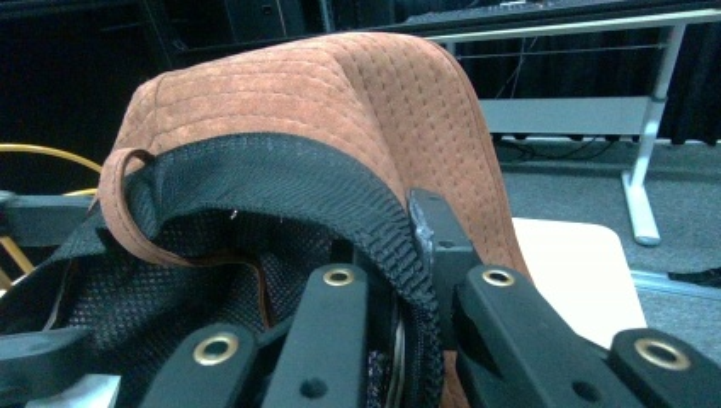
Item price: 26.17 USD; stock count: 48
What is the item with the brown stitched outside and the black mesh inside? It is a hat with a stitched brim.
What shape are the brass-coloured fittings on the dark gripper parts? Round rings
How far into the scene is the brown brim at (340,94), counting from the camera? 13.2 cm, roughly.
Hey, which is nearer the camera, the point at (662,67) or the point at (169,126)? The point at (169,126).
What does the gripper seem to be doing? It seems to be gripping or handling a hat.
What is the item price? The item price is 26.17 USD.
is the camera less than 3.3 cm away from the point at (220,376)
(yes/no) no
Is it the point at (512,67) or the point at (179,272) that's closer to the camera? The point at (179,272).
